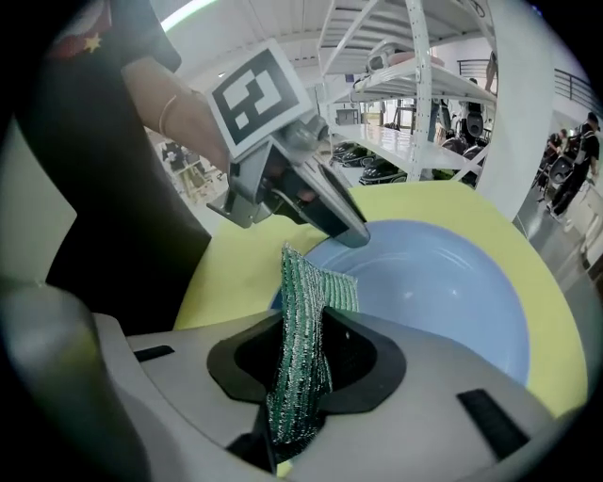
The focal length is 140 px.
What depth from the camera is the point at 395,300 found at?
0.128 metres

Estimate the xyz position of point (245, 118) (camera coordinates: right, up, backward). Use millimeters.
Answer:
(-42, 82, -74)

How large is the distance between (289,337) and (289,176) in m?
0.113

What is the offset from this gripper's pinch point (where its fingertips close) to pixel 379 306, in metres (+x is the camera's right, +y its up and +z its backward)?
(0.081, -0.015, -0.023)

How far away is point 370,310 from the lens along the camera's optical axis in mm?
129

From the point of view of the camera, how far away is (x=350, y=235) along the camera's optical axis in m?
0.138

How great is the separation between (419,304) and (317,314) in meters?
0.113

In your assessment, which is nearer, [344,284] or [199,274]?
[344,284]

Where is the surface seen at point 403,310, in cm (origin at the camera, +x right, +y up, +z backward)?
(9.8, -7.2, -12.0)

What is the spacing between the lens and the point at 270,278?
0.172 metres

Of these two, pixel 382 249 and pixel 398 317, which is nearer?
pixel 398 317

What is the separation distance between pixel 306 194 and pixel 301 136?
45mm

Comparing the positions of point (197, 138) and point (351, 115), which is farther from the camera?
point (351, 115)

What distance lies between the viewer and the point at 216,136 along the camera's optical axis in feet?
0.299

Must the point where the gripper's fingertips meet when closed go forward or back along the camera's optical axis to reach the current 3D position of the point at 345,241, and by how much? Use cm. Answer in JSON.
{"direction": "forward", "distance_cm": 3.8}

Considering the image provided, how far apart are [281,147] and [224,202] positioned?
3.87 inches

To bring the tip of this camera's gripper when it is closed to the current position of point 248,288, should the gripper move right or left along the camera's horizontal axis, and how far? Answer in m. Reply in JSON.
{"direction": "left", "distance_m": 0.067}

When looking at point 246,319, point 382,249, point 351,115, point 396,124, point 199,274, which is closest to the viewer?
point 246,319

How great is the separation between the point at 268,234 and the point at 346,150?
195.6 cm

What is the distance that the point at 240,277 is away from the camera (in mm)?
179

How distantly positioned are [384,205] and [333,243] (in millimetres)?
161

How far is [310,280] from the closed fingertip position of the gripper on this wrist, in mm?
24

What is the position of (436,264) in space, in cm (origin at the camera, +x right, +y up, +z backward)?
(15.4, -2.8, -13.3)

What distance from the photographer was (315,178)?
10.9cm

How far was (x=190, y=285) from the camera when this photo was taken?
18.1 centimetres

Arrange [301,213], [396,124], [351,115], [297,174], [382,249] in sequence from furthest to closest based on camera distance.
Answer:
[351,115]
[396,124]
[382,249]
[301,213]
[297,174]

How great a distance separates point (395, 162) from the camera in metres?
0.605
